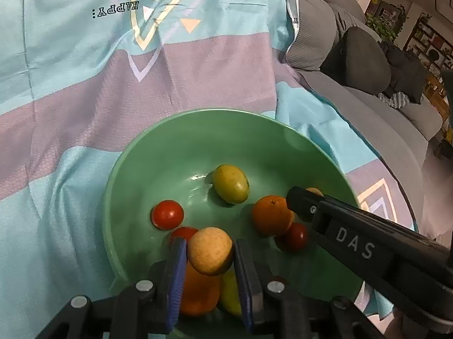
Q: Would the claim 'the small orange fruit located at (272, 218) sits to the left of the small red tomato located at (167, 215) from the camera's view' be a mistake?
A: Yes
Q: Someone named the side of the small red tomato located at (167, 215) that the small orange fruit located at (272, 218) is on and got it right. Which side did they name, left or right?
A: Right
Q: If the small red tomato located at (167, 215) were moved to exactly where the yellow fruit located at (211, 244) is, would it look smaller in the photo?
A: No
